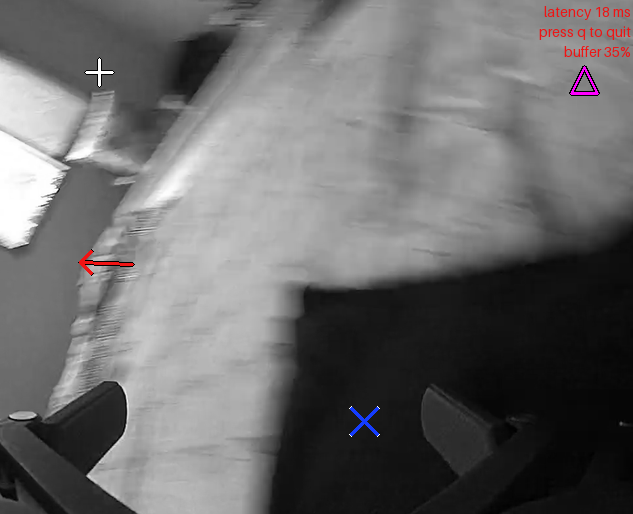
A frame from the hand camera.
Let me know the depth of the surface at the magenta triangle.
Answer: ~20.1 centimetres
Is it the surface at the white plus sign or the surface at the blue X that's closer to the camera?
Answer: the surface at the blue X
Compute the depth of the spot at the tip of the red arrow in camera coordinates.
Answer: ~229.9 centimetres
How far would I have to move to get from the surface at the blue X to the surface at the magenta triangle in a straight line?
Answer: ~19.3 centimetres
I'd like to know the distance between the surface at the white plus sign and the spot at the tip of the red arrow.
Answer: ~126.5 centimetres
